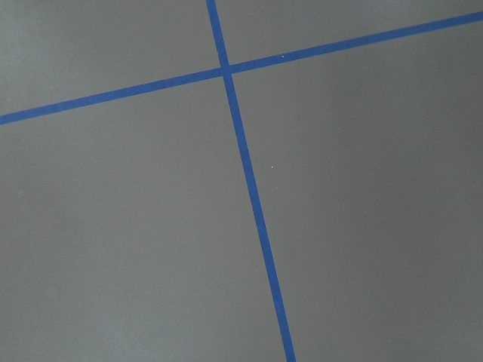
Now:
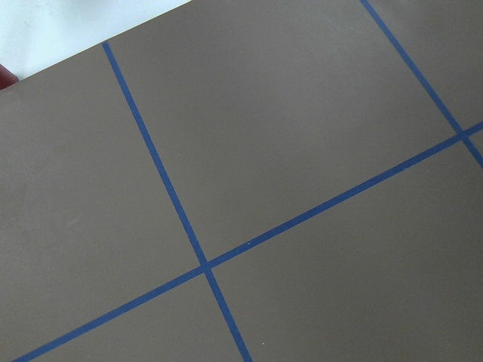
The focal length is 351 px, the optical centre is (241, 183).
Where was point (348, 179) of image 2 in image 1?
[417, 12]
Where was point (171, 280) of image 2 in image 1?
[184, 75]
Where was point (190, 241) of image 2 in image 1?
[215, 37]
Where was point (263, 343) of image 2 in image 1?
[271, 166]
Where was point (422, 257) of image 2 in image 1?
[469, 120]
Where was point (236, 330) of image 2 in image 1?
[245, 146]
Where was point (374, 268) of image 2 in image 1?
[414, 119]
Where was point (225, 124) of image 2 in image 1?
out of view
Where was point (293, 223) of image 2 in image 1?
[339, 47]
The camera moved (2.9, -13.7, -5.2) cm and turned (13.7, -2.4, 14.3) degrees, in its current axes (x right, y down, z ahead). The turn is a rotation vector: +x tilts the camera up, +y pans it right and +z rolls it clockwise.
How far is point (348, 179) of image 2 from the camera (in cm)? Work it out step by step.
In image 1: (417, 12)
Lens distortion: small
Without the rotation = (417, 12) rotated by (-13.7, 2.4, -14.3) degrees = (384, 68)
Disparity in y = 68 - 179 = -111 px
Pixels from centre = 68 - 183 = -115 px
Depth = (focal length * move down - pixels from centre * move ahead) / disparity = (351 * (-13.7) - (-115) * (-5.2)) / (-111) = (-4808.7 - 598) / (-111) = -5406.7 / (-111) = 48.7 cm
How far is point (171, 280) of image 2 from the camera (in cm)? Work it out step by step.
In image 1: (184, 75)
Lens distortion: small
Without the rotation = (184, 75) rotated by (-13.7, 2.4, -14.3) degrees = (187, 176)
Disparity in y = 176 - 280 = -104 px
Pixels from centre = 176 - 183 = -7 px
Depth = (focal length * move down - pixels from centre * move ahead) / disparity = (351 * (-13.7) - (-7) * (-5.2)) / (-104) = (-4808.7 - 36.4) / (-104) = -4845.1 / (-104) = 46.6 cm
